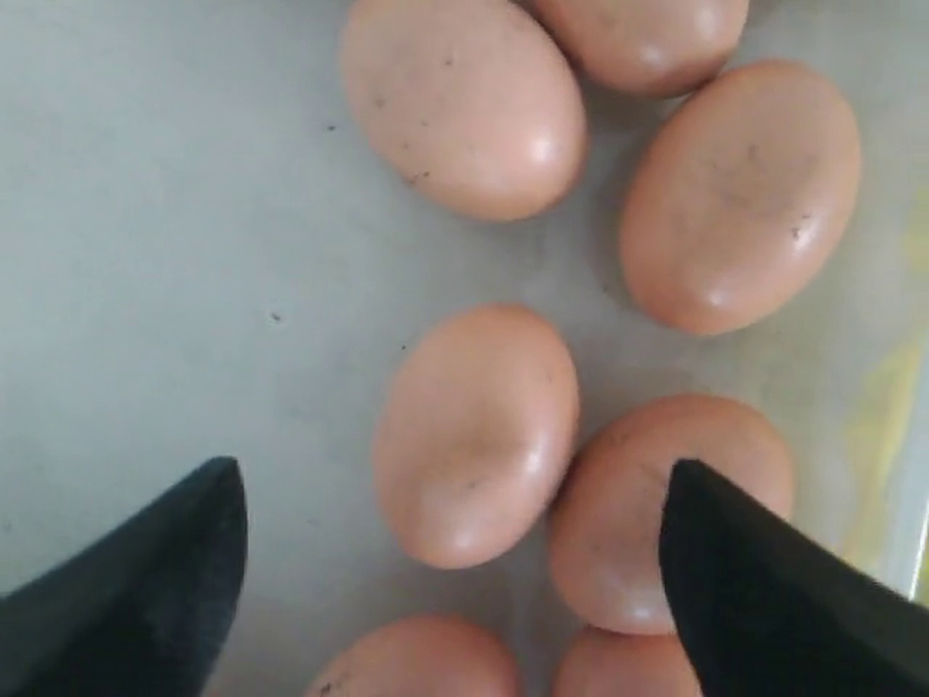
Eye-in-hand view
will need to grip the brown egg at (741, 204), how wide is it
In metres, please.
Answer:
0.039 m
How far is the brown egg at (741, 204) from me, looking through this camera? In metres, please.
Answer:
0.133 m
